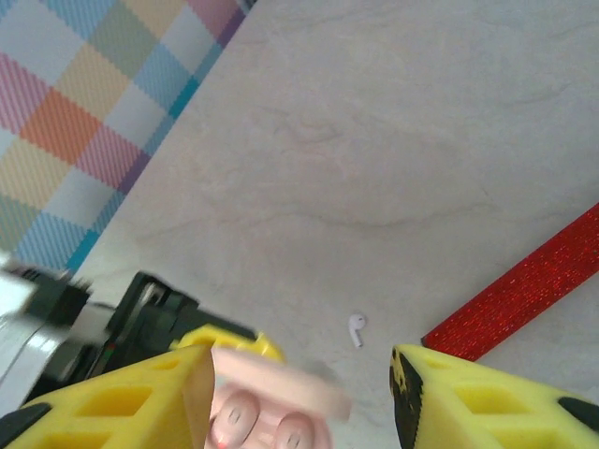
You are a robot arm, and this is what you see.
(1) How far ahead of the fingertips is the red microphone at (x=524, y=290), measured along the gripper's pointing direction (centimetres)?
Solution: 16.8
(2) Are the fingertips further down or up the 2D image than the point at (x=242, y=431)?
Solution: up
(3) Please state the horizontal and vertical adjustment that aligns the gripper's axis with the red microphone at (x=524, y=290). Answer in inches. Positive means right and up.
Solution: [+7.0, -3.9]
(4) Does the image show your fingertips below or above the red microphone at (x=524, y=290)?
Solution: below
